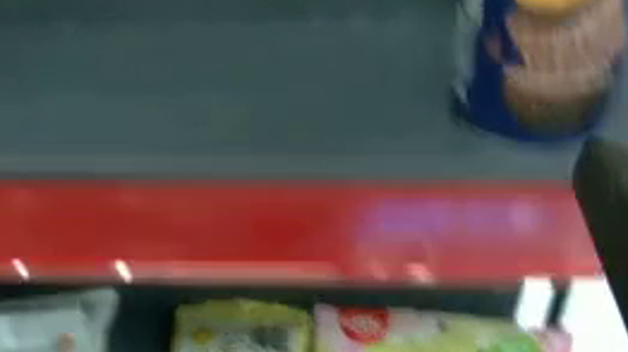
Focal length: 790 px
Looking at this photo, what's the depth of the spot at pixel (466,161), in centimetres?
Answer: around 33.6 cm
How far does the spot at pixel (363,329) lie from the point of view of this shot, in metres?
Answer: around 0.597 m
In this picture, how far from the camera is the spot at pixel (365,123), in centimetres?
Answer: around 35.4 cm
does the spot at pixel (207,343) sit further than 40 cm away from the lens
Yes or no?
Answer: yes
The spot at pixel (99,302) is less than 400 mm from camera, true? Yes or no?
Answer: no
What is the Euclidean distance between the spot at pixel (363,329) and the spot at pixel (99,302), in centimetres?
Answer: around 29.5 cm
